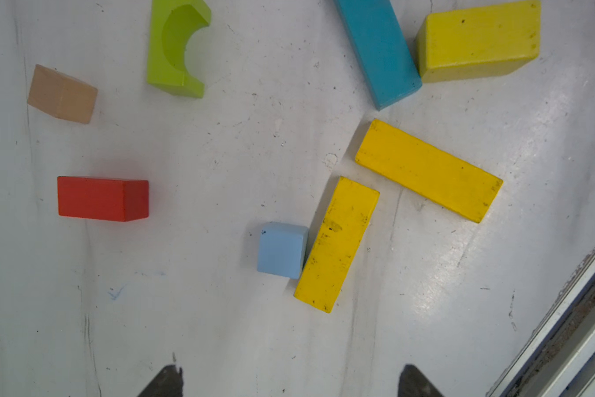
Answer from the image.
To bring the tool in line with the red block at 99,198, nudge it left.
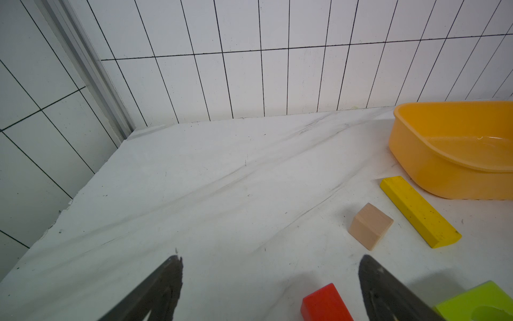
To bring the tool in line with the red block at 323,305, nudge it right.
